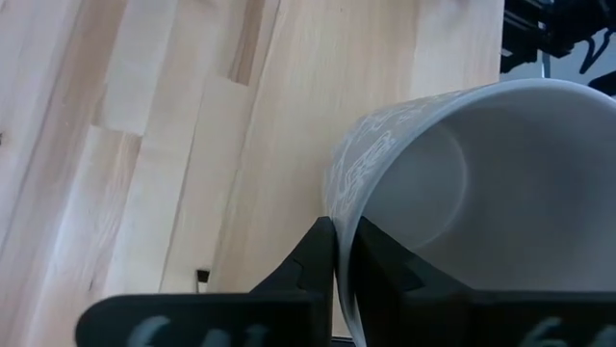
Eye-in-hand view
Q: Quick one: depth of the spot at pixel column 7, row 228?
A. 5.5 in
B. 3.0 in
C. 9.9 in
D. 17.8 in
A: C. 9.9 in
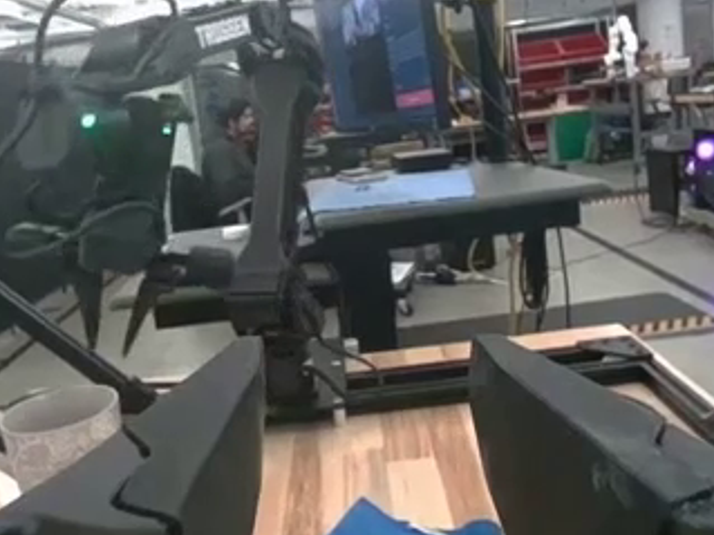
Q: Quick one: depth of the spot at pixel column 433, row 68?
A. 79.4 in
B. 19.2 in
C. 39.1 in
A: C. 39.1 in
